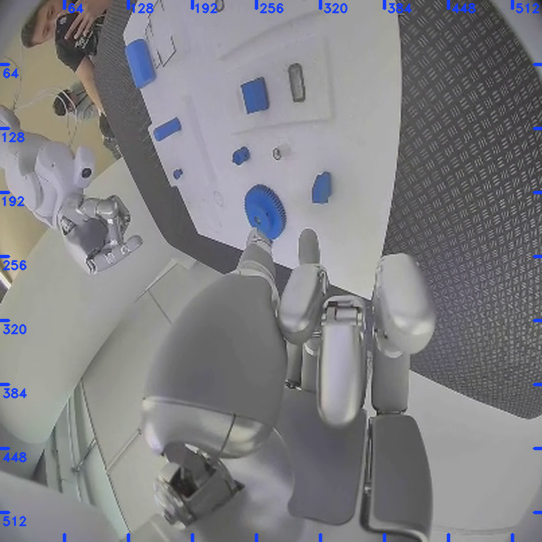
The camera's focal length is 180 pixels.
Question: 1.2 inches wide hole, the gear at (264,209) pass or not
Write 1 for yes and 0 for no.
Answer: 0

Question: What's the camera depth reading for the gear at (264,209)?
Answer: 8 inches, roughly.

